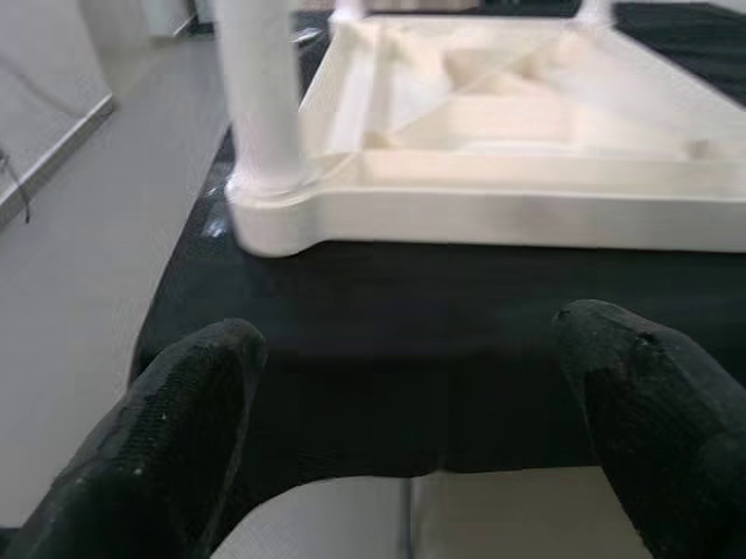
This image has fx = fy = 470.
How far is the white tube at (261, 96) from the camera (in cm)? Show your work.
Actual size ≈ 3.5 cm
Edges: (227, 99), (298, 93)
Size in pixels = √((298 - 227)² + (99 - 93)²) = 71 px
Depth = focal length · actual size / size in pixels = 470 · 3.5 / 71 = 23.2 cm
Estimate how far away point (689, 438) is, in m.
0.063
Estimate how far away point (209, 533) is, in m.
0.070
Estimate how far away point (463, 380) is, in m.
0.217
